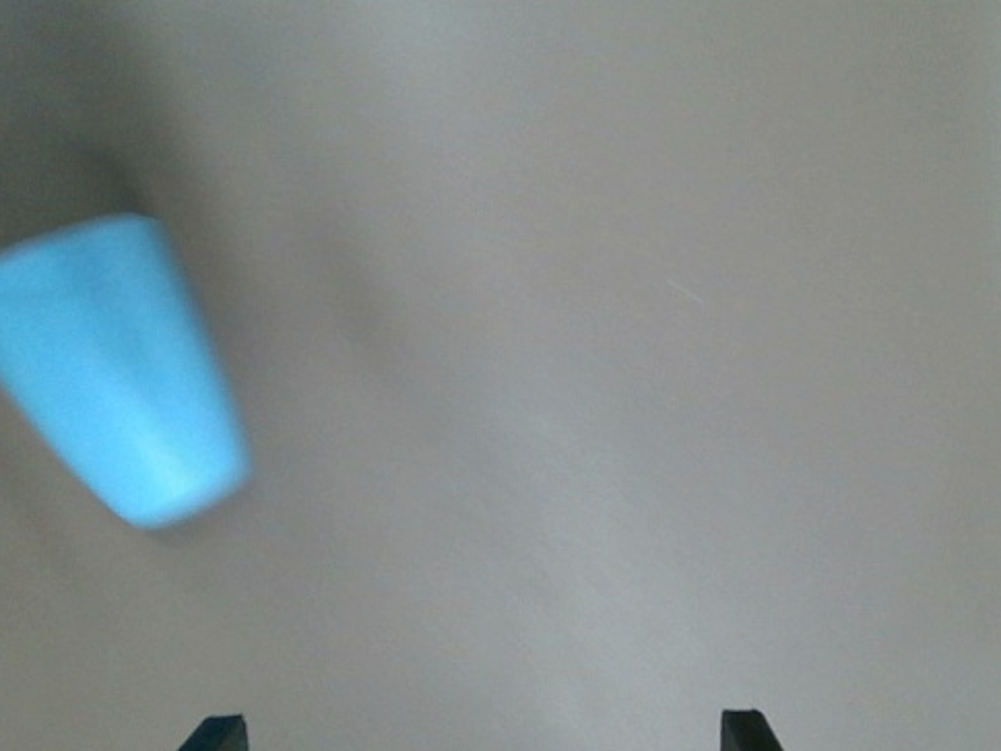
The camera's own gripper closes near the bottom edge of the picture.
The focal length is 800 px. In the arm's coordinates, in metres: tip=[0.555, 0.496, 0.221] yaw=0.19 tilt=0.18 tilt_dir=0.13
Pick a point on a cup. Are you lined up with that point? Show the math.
Cup: pixel (104, 370)
Spot straight below the gripper: (428, 505)
Offset right in the picture ≈ -0.114 m
Offset up in the picture ≈ 0.069 m
Picture right, in the arm's axes = (cos(yaw), sin(yaw)) = (cos(0.19), sin(0.19)) = (0.982, 0.189)
Picture up, in the arm's axes = (-sin(yaw), cos(yaw)) = (-0.189, 0.982)
Move = offset right * picture right + offset up * picture up = -0.114 * (0.982, 0.189) + 0.069 * (-0.189, 0.982) = (-0.125, 0.046) m
Target = tip + move = (0.555, 0.496) + (-0.125, 0.046) = (0.430, 0.542) m
Length of the move = sqrt((-0.125)^2 + 0.046^2) = 0.133 m
Lined up (within 0.02 m)? 0.133 >= 0.02, so no
